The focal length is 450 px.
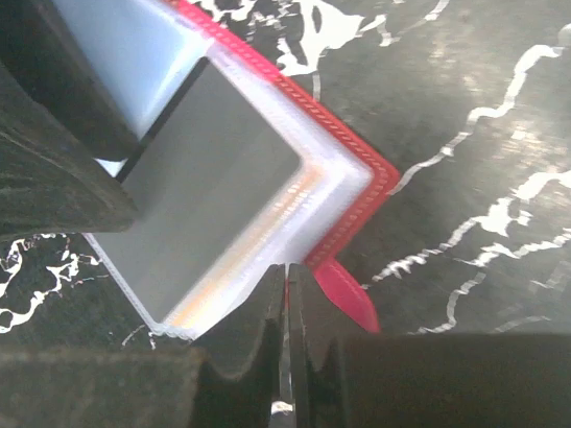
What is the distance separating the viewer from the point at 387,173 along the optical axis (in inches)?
6.07

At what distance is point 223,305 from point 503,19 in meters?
0.126

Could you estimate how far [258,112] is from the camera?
13.8 centimetres

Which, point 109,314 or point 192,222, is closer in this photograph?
point 192,222

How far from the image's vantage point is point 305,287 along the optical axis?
0.384 feet

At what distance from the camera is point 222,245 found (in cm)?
14.8

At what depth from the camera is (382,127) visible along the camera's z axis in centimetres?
15.2

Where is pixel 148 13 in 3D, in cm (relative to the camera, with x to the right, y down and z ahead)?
(-4.3, -6.3, 14.2)

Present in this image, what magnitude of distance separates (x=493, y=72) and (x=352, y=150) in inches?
1.95

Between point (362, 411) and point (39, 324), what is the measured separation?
22.7 cm

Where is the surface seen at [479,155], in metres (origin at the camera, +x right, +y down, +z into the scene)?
(0.063, -0.019, 0.145)

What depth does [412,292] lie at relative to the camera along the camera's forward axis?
16.2 cm

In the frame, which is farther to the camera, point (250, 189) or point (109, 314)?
point (109, 314)

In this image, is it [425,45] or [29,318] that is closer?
[425,45]

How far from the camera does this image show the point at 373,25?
0.479 ft

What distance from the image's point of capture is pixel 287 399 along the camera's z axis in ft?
0.371

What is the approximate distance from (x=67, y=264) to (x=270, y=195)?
118 millimetres

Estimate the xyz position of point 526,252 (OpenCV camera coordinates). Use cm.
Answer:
(8.0, 1.3, 14.8)

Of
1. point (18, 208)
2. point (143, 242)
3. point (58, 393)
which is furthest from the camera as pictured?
point (143, 242)

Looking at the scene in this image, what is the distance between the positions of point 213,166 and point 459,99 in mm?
82

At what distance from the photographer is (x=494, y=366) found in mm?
32

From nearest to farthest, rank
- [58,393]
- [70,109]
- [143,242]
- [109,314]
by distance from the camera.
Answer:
[58,393] → [70,109] → [143,242] → [109,314]

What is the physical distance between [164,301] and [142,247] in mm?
20
